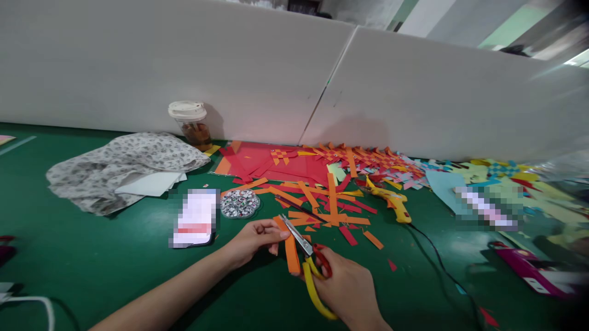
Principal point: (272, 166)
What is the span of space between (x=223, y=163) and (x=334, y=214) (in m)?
0.376

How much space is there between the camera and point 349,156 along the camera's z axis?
0.536m

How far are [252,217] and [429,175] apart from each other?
2.188 ft

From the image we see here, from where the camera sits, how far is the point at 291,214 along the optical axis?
1.171 feet

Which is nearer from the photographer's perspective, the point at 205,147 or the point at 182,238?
the point at 182,238

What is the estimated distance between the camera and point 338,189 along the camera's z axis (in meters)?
0.433

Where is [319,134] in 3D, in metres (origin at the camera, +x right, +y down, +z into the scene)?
(0.174, -0.156, 0.526)

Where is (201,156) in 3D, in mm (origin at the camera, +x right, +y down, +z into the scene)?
(-212, -38, 430)

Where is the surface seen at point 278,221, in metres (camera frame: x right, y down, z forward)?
(0.012, 0.125, 0.247)

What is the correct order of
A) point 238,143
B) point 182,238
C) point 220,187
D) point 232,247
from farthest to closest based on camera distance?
point 238,143 → point 220,187 → point 182,238 → point 232,247

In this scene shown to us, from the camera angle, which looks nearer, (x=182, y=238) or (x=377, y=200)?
(x=182, y=238)

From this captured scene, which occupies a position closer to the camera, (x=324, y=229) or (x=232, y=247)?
(x=232, y=247)

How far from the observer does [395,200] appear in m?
0.401

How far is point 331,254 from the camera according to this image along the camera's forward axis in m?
0.241

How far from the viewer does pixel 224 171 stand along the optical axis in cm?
43.4

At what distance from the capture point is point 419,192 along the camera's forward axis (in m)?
0.478

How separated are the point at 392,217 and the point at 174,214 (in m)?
0.555

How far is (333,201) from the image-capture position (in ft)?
1.305

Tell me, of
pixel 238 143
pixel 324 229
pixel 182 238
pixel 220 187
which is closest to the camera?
pixel 182 238

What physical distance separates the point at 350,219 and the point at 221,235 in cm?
31.5

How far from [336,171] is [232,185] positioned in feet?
1.149

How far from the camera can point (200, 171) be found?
429 mm

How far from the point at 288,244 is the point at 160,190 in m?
0.334
